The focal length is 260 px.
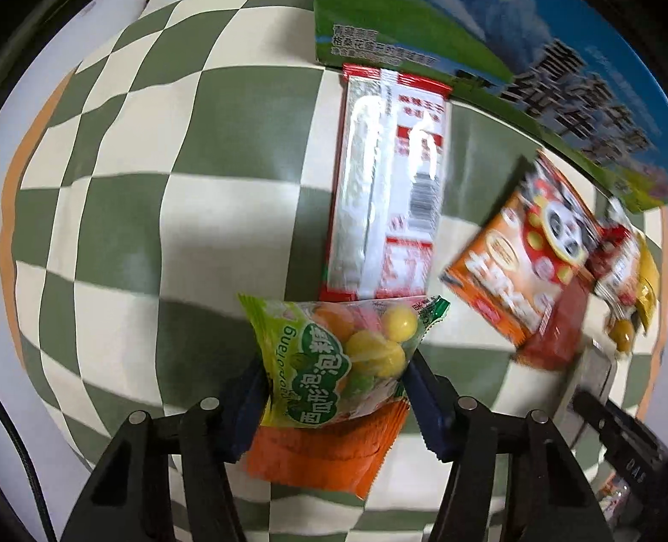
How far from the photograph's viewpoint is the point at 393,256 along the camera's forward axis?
0.120 m

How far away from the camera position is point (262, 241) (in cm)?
11.8

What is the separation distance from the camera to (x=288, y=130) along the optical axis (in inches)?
4.44

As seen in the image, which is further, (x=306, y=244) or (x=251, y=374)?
(x=306, y=244)

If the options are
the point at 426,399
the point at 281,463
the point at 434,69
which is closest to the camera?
the point at 426,399

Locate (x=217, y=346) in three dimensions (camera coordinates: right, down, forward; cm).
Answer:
(-6.1, 3.9, 12.2)

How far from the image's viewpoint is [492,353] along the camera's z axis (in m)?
0.123

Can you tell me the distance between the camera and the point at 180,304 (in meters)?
0.120

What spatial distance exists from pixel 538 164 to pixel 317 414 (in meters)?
0.173

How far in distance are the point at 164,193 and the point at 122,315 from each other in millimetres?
79

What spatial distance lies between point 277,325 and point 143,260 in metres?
0.095

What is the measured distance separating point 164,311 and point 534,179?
0.713ft

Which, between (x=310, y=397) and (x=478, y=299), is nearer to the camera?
(x=310, y=397)

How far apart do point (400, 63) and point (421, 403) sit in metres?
0.160

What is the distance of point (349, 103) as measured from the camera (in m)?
0.112

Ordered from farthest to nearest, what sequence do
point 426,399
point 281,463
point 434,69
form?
point 281,463, point 434,69, point 426,399

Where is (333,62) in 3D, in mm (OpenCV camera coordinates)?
(-1, -113, 108)

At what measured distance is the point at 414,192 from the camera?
11.7 centimetres

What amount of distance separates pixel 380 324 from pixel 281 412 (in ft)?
0.173

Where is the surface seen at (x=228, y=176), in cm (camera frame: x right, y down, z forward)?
(-5.1, -4.6, 11.4)

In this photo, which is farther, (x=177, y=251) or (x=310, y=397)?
(x=177, y=251)

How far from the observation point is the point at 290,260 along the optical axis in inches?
4.67

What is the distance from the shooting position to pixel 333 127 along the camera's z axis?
0.372 ft
